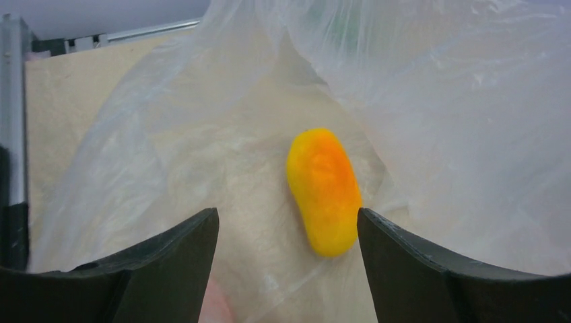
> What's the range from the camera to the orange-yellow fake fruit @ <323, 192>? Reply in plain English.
The camera sees the orange-yellow fake fruit @ <323, 192> at a depth of 24.6 cm.
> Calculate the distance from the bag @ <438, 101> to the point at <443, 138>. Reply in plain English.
Taking depth into account, the bag @ <438, 101> and the point at <443, 138> are 5.7 cm apart.
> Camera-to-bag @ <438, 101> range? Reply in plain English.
The z-distance from the camera to the bag @ <438, 101> is 36.4 cm.
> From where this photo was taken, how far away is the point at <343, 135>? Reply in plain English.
Looking through the camera, the point at <343, 135> is about 32.9 cm away.
